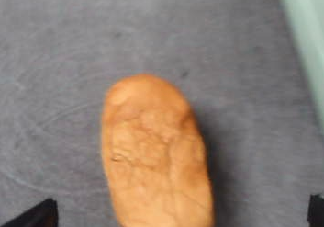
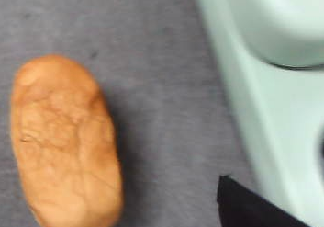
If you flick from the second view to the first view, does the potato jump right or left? Right.
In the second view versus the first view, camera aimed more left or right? Right.
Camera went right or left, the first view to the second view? Right.
